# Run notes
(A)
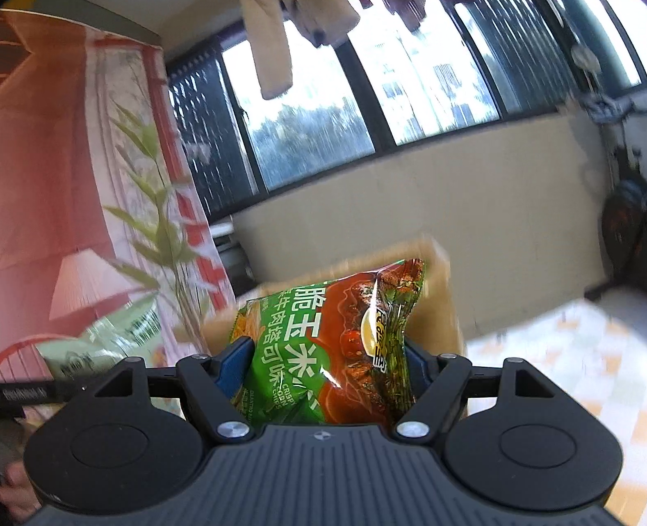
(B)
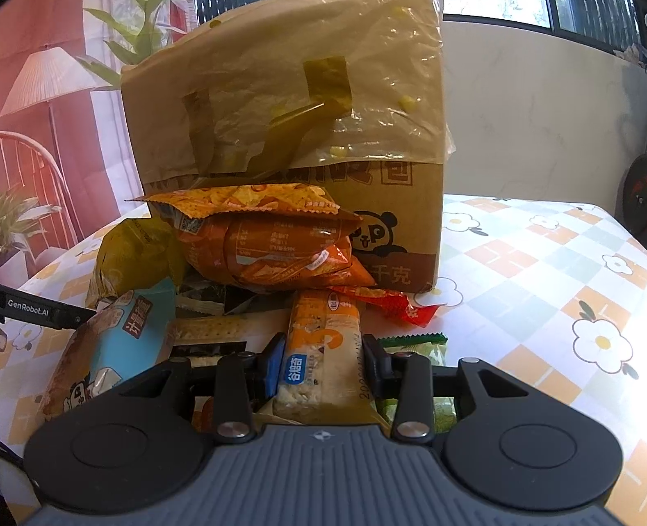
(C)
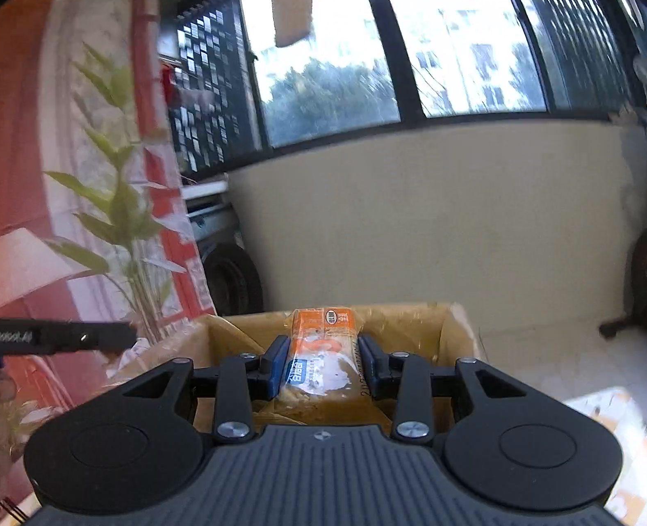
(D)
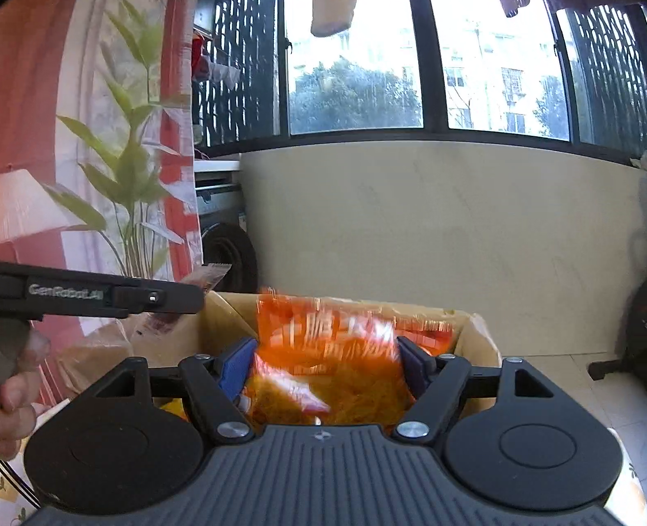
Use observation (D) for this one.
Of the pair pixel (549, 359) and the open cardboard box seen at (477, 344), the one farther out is pixel (549, 359).
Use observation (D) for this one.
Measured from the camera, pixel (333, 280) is 140.6 cm away.
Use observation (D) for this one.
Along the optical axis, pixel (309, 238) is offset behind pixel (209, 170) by 19.7 cm.
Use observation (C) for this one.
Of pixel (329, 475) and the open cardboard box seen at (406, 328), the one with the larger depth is the open cardboard box seen at (406, 328).
